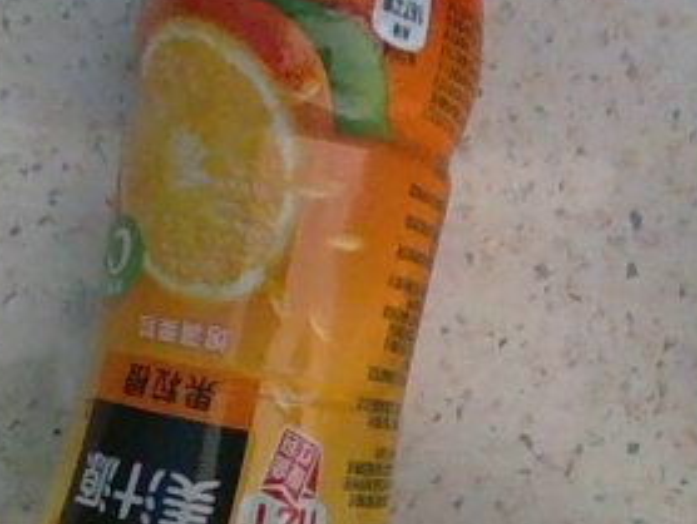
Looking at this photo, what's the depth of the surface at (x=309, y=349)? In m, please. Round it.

About 0.15 m from the camera.

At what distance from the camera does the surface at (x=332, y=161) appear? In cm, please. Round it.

Roughly 15 cm from the viewpoint.

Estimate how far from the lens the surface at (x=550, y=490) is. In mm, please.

The camera is 222 mm from the surface at (x=550, y=490).

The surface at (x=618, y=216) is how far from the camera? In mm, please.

230 mm, roughly.

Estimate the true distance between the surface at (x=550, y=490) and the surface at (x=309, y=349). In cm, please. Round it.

Looks like 9 cm.

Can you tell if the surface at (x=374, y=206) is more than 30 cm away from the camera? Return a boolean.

False

